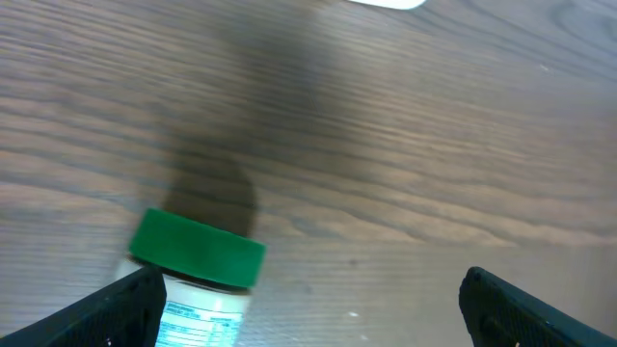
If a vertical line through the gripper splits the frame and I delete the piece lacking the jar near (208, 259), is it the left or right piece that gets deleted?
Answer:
Right
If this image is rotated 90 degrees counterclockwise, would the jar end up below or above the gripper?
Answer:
Below
